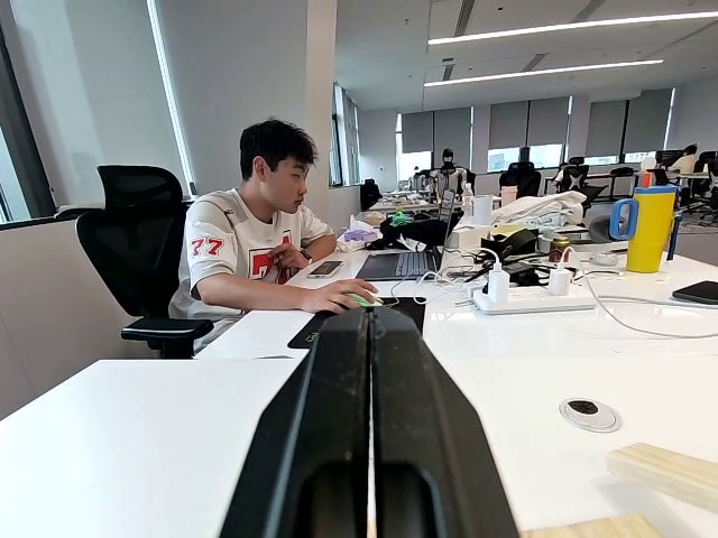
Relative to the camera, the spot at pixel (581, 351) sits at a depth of 52.0 centimetres.
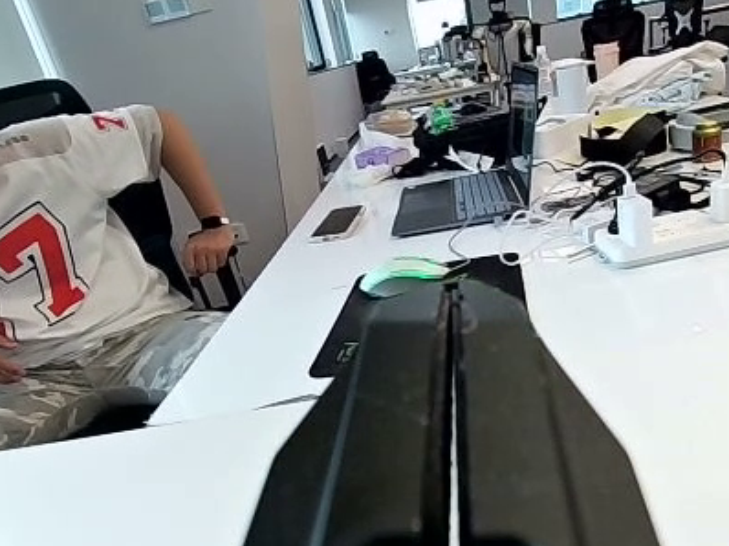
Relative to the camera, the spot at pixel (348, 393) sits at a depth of 7.2 centimetres.
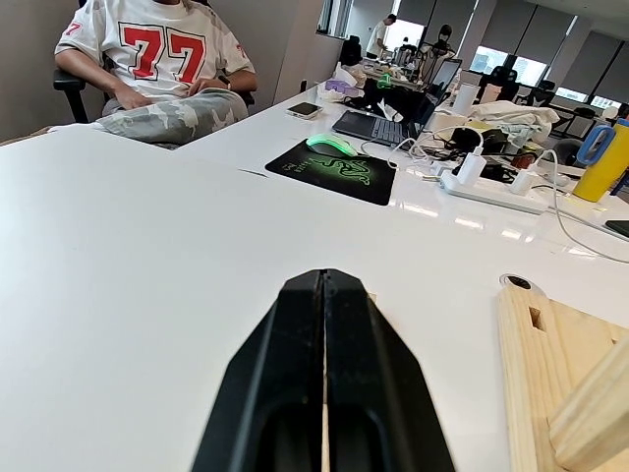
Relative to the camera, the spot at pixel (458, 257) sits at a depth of 43.1 centimetres.
